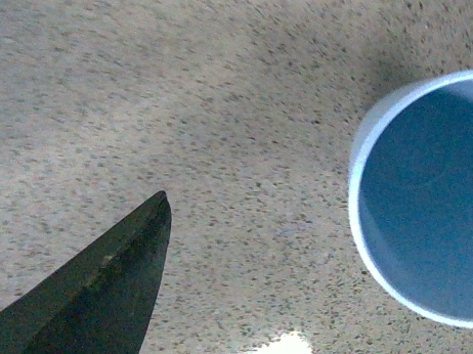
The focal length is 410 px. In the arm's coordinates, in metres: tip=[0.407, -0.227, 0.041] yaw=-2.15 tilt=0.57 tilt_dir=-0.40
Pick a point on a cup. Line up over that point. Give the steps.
Cup: pixel (445, 149)
Where the gripper would land: (335, 167)
Gap right in the image ≈ 0.057 m
Gap up in the image ≈ 0.011 m
Image right, in the arm's axes = (cos(yaw), sin(yaw)) = (cos(-2.15), sin(-2.15)) = (-0.547, -0.837)
Image up, in the arm's axes = (-sin(yaw), cos(yaw)) = (0.837, -0.547)
Move = gap right · image right + gap up · image up = 0.057 · (-0.547, -0.837) + 0.011 · (0.837, -0.547) = (-0.022, -0.054) m
New position = tip + move = (0.407, -0.227) + (-0.022, -0.054) = (0.385, -0.281) m
Length of the move = √((-0.022)² + (-0.054)²) = 0.058 m
Lined up already (within 0.02 m)? 0.058 ≥ 0.02, so no
